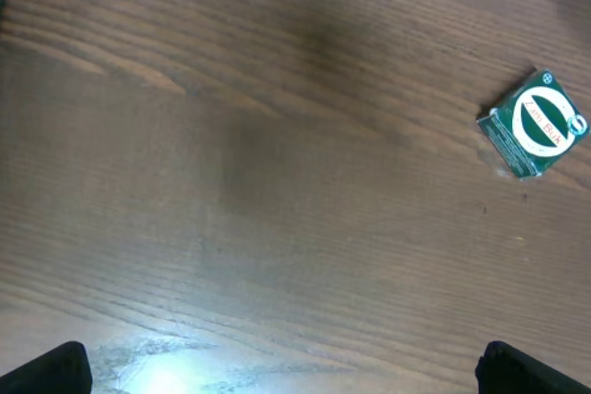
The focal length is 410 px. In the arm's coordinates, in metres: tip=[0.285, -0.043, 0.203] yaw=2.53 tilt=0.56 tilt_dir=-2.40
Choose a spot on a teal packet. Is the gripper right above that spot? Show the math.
Teal packet: pixel (534, 126)
Going straight down, the gripper lands at: (241, 292)
Error right in the picture ≈ 0.227 m
Error up in the picture ≈ 0.130 m
Picture right, in the arm's axes = (cos(yaw), sin(yaw)) = (cos(2.53), sin(2.53)) = (-0.819, 0.574)
Picture up, in the arm's axes = (-sin(yaw), cos(yaw)) = (-0.574, -0.819)
Move = error right × picture right + error up × picture up = 0.227 × (-0.819, 0.574) + 0.130 × (-0.574, -0.819) = (-0.261, 0.024) m
New position = tip + move = (0.285, -0.043) + (-0.261, 0.024) = (0.024, -0.019) m
Length of the move = √((-0.261)² + 0.024²) = 0.262 m
Lined up (within 0.02 m)? 0.262 ≥ 0.02, so no
